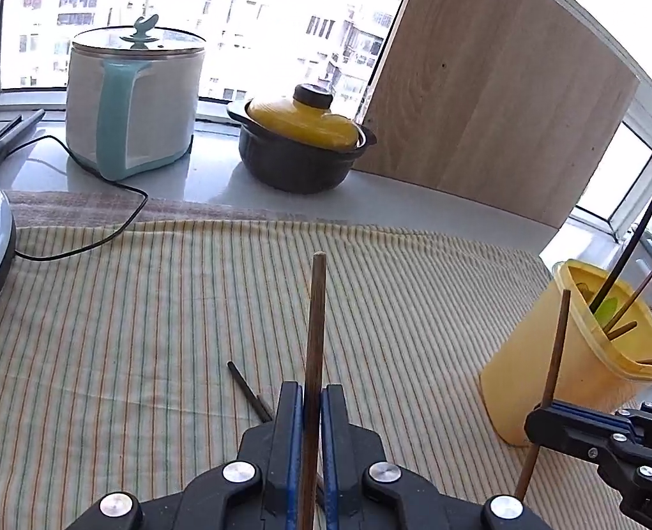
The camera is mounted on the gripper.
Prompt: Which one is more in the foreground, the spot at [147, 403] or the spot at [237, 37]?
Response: It's the spot at [147, 403].

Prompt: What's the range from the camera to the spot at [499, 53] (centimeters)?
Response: Approximately 51.7 cm.

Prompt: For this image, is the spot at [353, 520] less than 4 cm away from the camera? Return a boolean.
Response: false

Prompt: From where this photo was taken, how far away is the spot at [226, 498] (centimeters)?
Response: Maybe 6.5 cm.

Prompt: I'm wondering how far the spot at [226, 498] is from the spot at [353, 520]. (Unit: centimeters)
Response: Around 2.5 cm.

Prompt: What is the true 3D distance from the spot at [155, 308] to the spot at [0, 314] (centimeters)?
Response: About 12.9 cm.

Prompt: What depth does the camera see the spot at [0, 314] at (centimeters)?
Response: Approximately 22.1 cm.

